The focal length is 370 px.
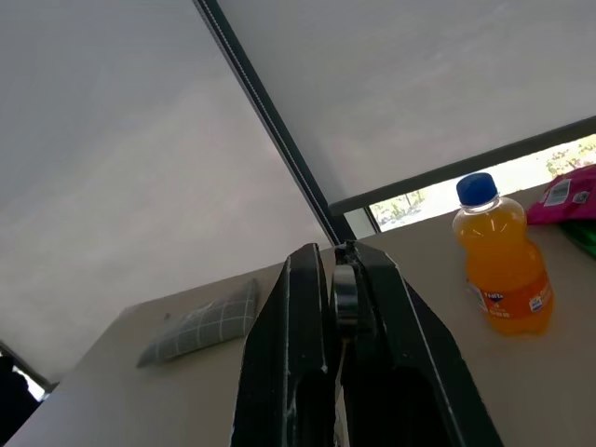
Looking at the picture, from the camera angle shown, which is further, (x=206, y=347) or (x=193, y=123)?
(x=193, y=123)

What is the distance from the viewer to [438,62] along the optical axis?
62.8 cm

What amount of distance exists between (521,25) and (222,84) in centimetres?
54.5

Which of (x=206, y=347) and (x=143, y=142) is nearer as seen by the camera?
(x=206, y=347)

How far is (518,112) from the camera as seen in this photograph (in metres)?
0.632

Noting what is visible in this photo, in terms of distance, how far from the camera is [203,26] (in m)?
0.729

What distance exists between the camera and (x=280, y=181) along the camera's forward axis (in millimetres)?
849

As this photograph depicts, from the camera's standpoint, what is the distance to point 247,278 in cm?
71.7

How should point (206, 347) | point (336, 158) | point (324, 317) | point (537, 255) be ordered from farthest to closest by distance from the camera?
point (336, 158) > point (206, 347) > point (537, 255) > point (324, 317)

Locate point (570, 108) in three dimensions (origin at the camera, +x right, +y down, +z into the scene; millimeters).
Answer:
(461, -188, 606)

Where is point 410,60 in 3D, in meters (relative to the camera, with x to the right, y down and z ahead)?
(0.205, -0.280, 0.639)

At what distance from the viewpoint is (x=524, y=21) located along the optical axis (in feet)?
1.845

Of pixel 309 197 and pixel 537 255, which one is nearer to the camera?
pixel 537 255

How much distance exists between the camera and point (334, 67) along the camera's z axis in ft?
2.250

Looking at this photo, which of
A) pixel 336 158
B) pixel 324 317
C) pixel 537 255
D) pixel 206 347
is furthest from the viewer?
pixel 336 158

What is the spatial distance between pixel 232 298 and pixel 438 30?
55.9 cm

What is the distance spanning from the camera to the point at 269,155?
2.720ft

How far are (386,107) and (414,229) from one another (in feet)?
0.852

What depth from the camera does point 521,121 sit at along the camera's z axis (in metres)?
0.638

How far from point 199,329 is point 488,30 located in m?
0.660

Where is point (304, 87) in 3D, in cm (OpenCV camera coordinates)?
(2.3, -26.5, 72.4)

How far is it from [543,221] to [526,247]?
0.153 m

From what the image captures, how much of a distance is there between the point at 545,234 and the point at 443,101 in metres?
0.331
